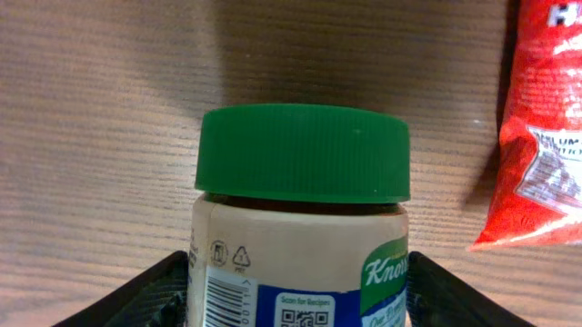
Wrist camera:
### how far sideways is the red snack packet from the tool tip
Reply in plain English.
To be in line with the red snack packet, the fingertips should slide 89 millimeters right.

### how far sideways is the green-lidded Knorr jar from the tool tip
Reply in plain English.
To be in line with the green-lidded Knorr jar, the fingertips should slide 3 millimeters right.

### How much farther forward along the gripper's axis is the red snack packet than the fingertips? Reply in plain English.
Looking down the gripper's axis, the fingertips are behind the red snack packet by 26 millimeters.

